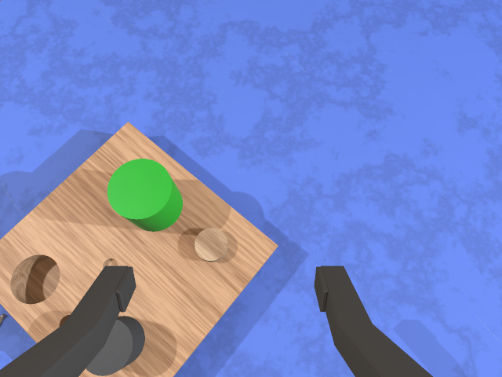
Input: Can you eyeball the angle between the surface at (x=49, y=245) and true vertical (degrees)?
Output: 90
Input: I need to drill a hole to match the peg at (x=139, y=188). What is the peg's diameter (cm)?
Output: 4.9
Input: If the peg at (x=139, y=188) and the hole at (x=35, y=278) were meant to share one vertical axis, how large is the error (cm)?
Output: 11.5
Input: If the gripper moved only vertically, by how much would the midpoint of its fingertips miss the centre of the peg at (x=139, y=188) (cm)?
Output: 10.2
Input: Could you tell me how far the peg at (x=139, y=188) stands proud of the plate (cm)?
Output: 4.9
